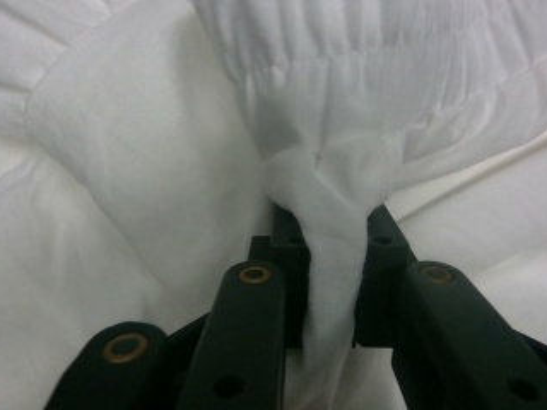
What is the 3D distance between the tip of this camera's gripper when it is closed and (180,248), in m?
0.044

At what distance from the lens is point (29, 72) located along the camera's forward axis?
0.148 metres

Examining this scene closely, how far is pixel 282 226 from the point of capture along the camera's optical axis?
8.8 centimetres

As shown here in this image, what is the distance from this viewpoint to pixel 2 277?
12.1 cm

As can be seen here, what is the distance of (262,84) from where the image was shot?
9.2 centimetres

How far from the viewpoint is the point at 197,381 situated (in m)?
0.051

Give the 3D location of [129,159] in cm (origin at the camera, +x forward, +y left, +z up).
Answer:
(12.9, 4.9, 1.6)

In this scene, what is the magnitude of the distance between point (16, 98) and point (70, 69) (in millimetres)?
23

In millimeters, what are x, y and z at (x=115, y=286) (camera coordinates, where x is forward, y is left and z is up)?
(119, 50, -26)

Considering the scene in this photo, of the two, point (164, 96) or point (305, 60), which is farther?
point (164, 96)

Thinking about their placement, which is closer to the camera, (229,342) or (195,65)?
(229,342)

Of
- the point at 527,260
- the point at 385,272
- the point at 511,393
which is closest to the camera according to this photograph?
the point at 511,393

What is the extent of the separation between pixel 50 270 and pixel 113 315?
0.028 meters

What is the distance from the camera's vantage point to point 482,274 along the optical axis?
0.116m

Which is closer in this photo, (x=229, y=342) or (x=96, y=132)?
(x=229, y=342)

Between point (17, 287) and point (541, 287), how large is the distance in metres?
0.165

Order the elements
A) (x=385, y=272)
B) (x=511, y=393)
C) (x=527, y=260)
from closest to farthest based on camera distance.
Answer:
1. (x=511, y=393)
2. (x=385, y=272)
3. (x=527, y=260)

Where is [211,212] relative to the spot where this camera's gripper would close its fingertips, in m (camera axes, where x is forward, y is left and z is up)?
(0.005, 0.034, 0.005)

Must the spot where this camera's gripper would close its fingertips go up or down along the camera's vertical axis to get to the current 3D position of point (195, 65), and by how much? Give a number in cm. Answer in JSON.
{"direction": "up", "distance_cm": 5.9}

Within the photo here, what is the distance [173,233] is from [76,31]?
102 millimetres

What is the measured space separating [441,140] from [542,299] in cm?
5.9

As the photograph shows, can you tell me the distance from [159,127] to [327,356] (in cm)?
9.6

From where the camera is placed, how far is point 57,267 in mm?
123

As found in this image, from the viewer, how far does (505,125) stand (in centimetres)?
12.8

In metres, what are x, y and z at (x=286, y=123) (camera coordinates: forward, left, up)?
(0.092, -0.003, 0.020)

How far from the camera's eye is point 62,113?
13.9 cm

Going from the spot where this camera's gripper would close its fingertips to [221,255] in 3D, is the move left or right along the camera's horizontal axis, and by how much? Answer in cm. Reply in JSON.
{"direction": "left", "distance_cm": 3.0}
